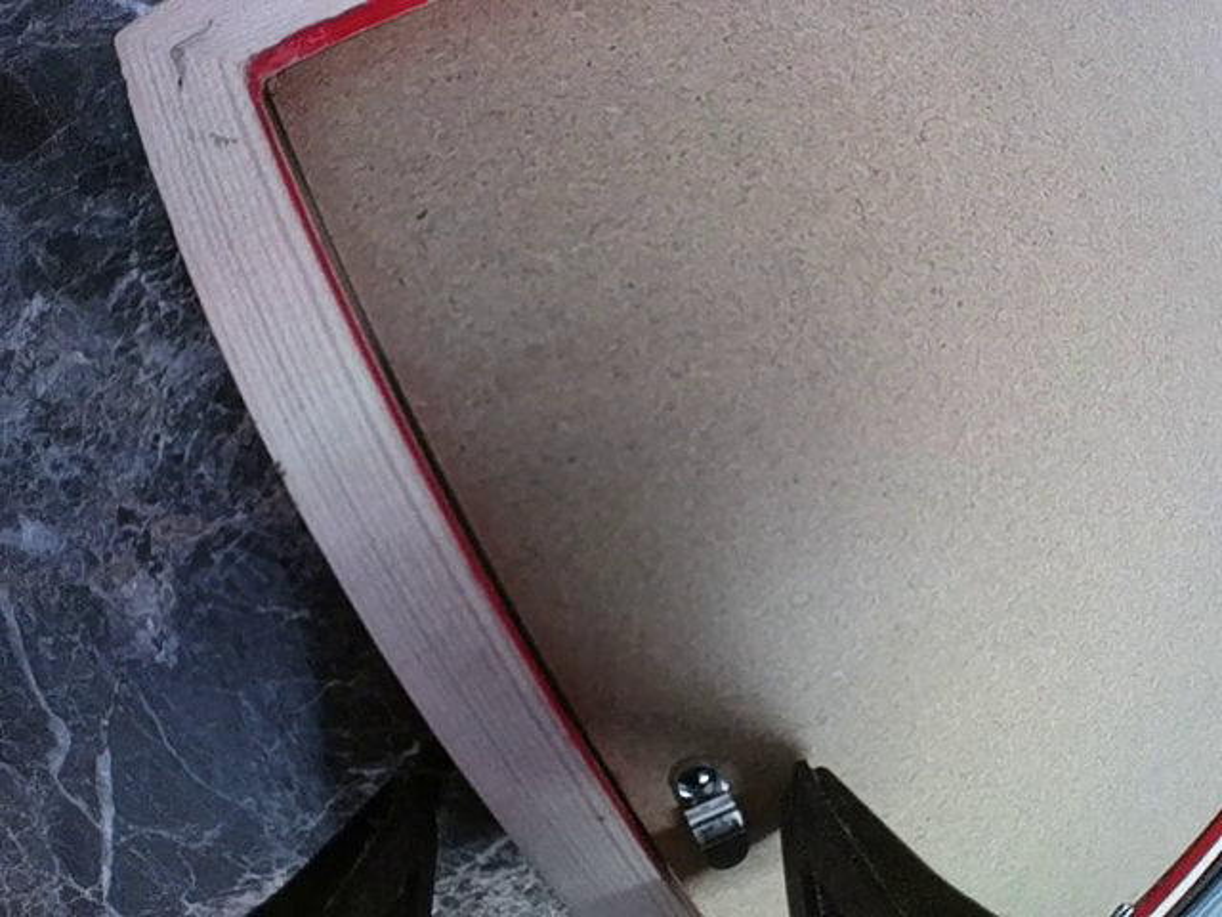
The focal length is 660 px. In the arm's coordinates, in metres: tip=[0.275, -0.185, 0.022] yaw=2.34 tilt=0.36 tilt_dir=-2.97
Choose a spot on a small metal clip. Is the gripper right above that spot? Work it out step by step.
Small metal clip: at (715, 820)
Where the gripper would land: (610, 808)
Offset right in the image ≈ 0.018 m
Offset up in the image ≈ -0.007 m
Image right, in the arm's axes = (cos(yaw), sin(yaw)) = (cos(2.34), sin(2.34)) = (-0.696, 0.718)
Image up, in the arm's axes = (-sin(yaw), cos(yaw)) = (-0.718, -0.696)
Move = offset right × image right + offset up × image up = 0.018 × (-0.696, 0.718) + (-0.007) × (-0.718, -0.696) = (-0.008, 0.018) m
Target = tip + move = (0.275, -0.185) + (-0.008, 0.018) = (0.267, -0.167) m
Distance to move = √((-0.008)² + 0.018²) = 0.01970 m
Lined up (within 0.02 m)? 0.01970 < 0.02, so yes
